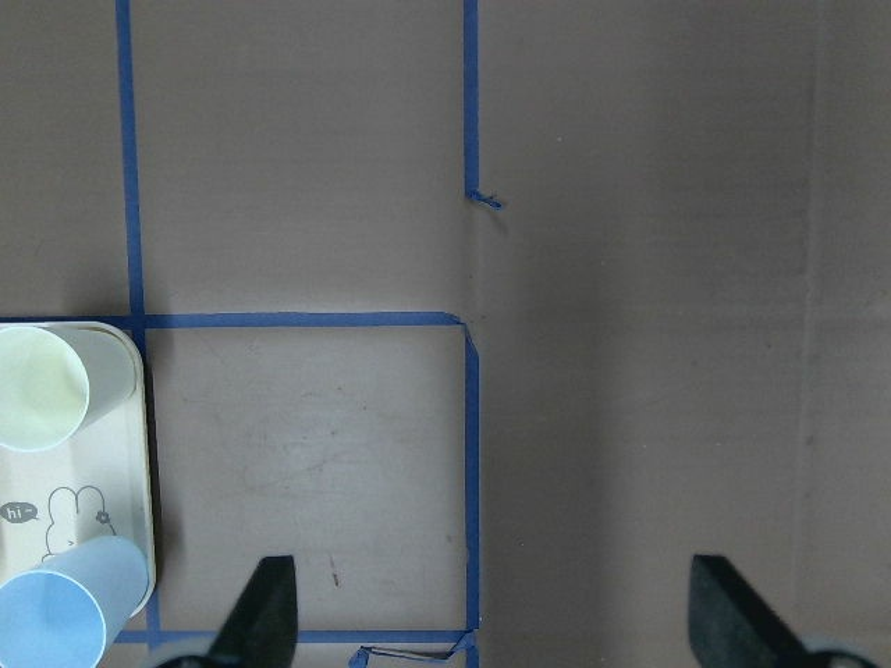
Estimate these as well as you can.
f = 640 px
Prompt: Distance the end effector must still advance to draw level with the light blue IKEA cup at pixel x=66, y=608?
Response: 0.235 m

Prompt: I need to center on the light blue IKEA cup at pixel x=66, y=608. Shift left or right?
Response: Left

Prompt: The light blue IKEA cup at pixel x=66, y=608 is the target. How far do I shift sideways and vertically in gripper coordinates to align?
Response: Left: 0.257 m, down: 0.142 m

